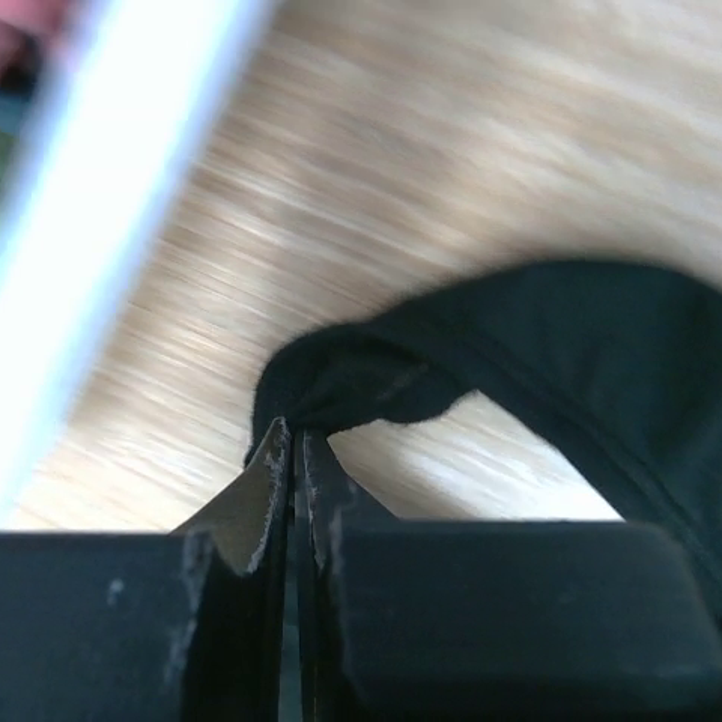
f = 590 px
Operator: From where this photo was taken, how far away is the black cloth at [641, 369]?
Robot: around 14.9 cm
Operator: Could you tell me how far to the left or right the black cloth at [641, 369] is from the fingers?
Robot: right 8.8 cm
